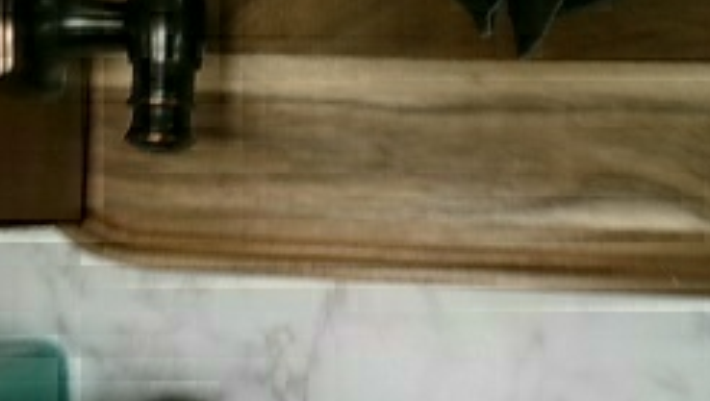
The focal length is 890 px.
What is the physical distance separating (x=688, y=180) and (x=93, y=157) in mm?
243

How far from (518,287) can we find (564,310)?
0.023 metres

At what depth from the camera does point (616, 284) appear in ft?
1.175

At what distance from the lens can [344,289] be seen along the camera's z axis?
1.237ft

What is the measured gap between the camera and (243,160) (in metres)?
0.371

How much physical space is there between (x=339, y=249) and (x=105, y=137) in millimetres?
110

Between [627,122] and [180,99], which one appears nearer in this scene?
[180,99]

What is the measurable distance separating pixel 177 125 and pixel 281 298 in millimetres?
106

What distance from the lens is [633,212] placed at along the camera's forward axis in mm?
357

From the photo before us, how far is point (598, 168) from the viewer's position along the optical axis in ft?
1.175

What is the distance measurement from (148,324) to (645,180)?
0.215 metres

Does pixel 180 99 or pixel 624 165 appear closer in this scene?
pixel 180 99

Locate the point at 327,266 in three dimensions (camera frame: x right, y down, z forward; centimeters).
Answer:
(-1.1, 2.8, 36.9)

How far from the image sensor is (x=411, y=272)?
366 millimetres

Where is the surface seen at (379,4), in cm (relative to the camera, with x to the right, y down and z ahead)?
(1.0, -8.1, 36.6)

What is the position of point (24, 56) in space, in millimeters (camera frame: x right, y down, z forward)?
(-109, -48, 293)

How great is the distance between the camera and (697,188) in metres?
0.355

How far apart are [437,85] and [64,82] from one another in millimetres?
147

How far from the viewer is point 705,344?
363 mm

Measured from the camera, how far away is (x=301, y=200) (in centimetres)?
36.9
